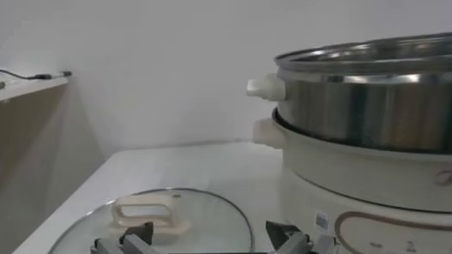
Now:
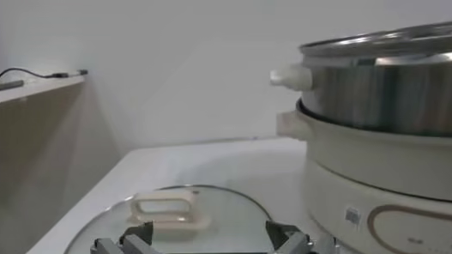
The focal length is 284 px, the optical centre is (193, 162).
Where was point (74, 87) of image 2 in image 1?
[57, 88]
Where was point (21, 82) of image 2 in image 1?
[3, 84]
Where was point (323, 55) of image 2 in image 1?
[296, 69]
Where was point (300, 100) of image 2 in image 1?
[276, 109]
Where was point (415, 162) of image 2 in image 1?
[375, 173]
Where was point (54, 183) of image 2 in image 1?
[38, 184]
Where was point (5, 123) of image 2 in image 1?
out of view
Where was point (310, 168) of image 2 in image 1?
[285, 174]
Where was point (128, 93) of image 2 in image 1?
[112, 95]
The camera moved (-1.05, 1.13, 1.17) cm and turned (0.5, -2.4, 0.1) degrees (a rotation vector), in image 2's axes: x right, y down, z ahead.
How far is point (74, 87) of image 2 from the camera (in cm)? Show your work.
In image 1: (57, 88)
Lens distortion: small
With the camera's turn undone = (57, 88) rotated by (-0.5, 2.4, -0.1) degrees = (72, 92)
Parallax in y = 92 − 87 = 5 px, too small to triangulate
Depth ≈ 73.1 cm
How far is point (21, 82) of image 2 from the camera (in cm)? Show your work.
In image 1: (3, 84)
Lens distortion: small
With the camera's turn undone = (3, 84) rotated by (-0.5, 2.4, -0.1) degrees = (20, 89)
Parallax in y = 89 − 82 = 7 px, too small to triangulate
Depth ≈ 58.8 cm
